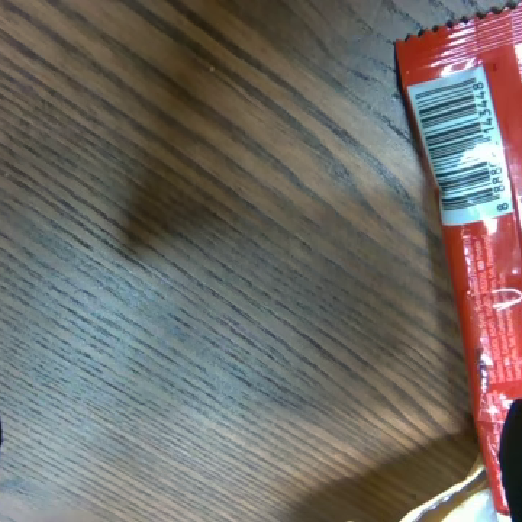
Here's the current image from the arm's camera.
Input: Check whether the red stick packet at pixel [482, 65] sits less than 19 centimetres away from the jaw tips.
Output: yes
